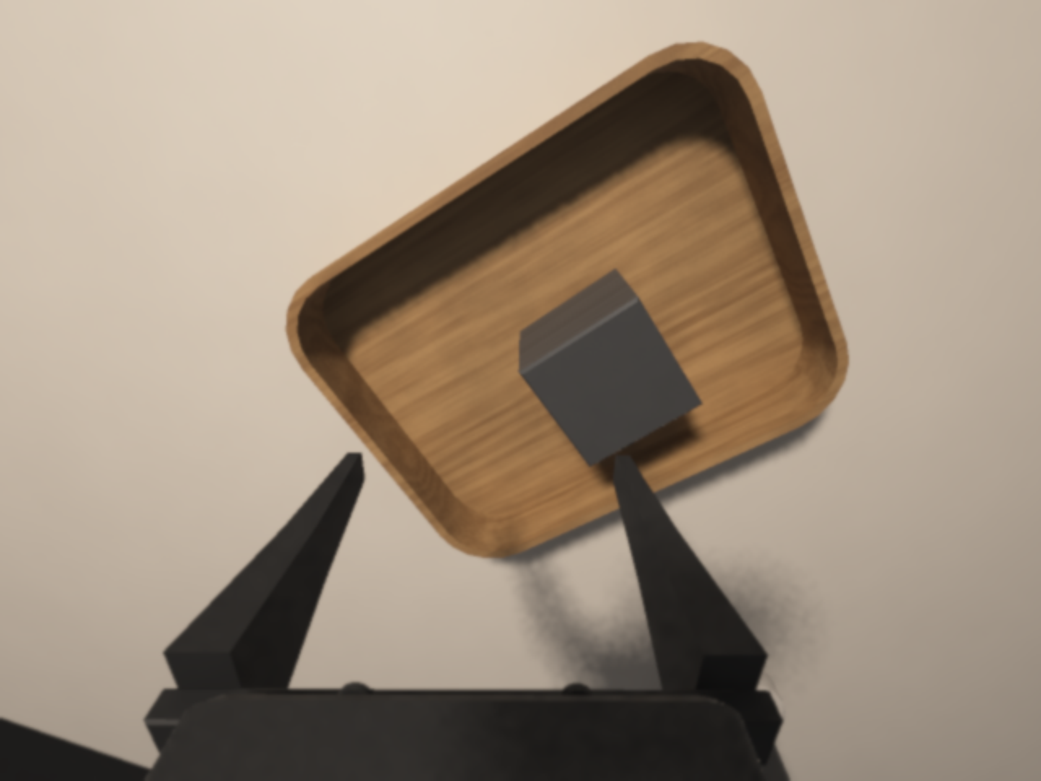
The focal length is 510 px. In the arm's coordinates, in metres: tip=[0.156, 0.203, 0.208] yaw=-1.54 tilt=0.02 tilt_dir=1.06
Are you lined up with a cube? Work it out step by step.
Cube: pixel (604, 370)
Where the gripper would land: (504, 334)
Error right in the picture ~ 0.044 m
Error up in the picture ~ 0.005 m, ignoring height (the point only appears below the landing spot because of the viewpoint)
Picture right, in the arm's axes = (cos(yaw), sin(yaw)) = (cos(-1.54), sin(-1.54)) = (0.031, -1.000)
Picture up, in the arm's axes = (-sin(yaw), cos(yaw)) = (1.000, 0.031)
Move = error right * picture right + error up * picture up = 0.044 * (0.031, -1.000) + 0.005 * (1.000, 0.031) = (0.006, -0.044) m
New position = tip + move = (0.156, 0.203) + (0.006, -0.044) = (0.162, 0.159) m
Length of the move = sqrt(0.006**2 + (-0.044)**2) = 0.044 m
Lined up (within 0.02 m)? 0.044 >= 0.02, so no
